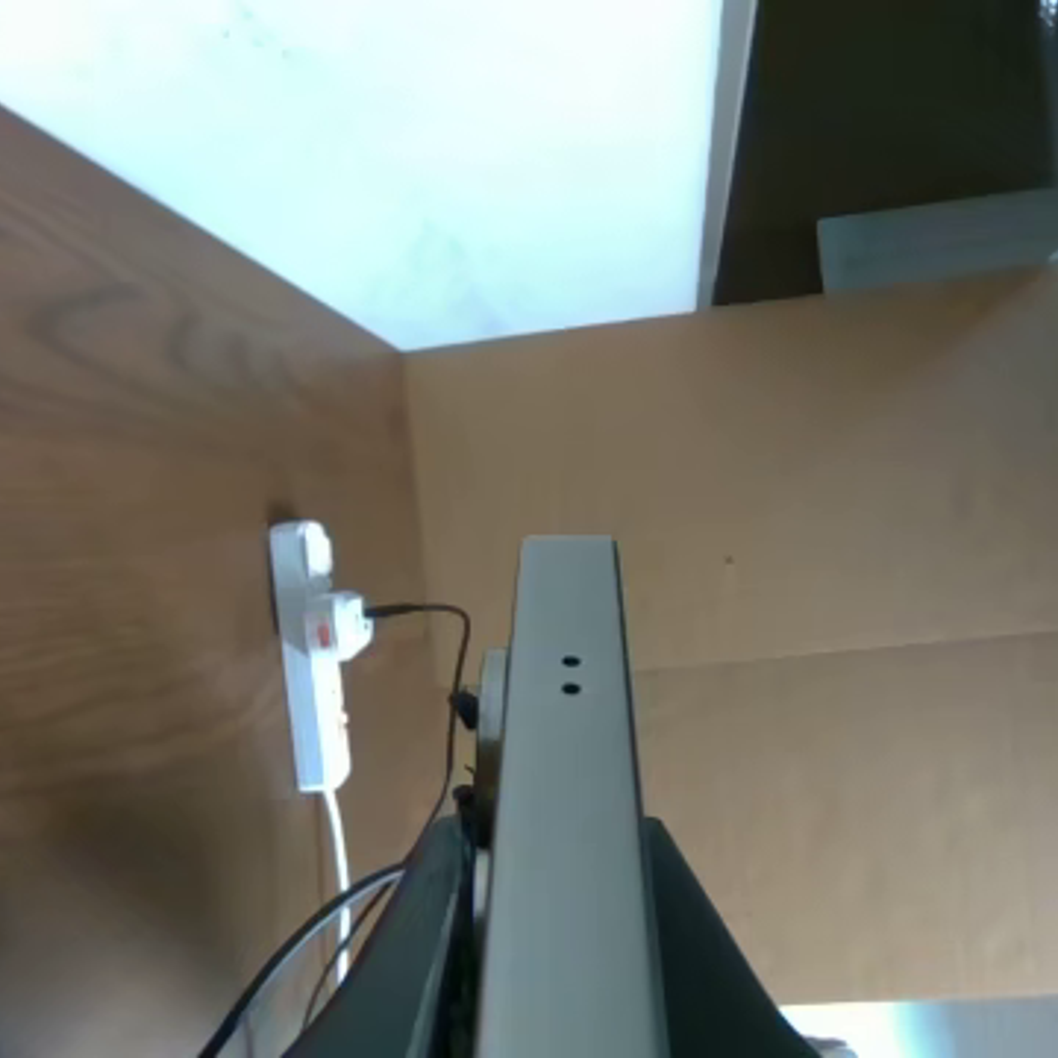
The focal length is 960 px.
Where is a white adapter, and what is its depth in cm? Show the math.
Pixel: (324, 630)
Endpoints: (311, 522), (344, 778)
Size in the image = sqrt((344 - 311)^2 + (778 - 522)^2) = 258 px
Actual size: about 20.7 cm
Distance = focal length * actual size / size in the image = 960 * 20.7 / 258 = 77.0 cm
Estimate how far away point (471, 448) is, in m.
1.14
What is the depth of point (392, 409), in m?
1.10
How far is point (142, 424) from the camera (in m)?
0.57
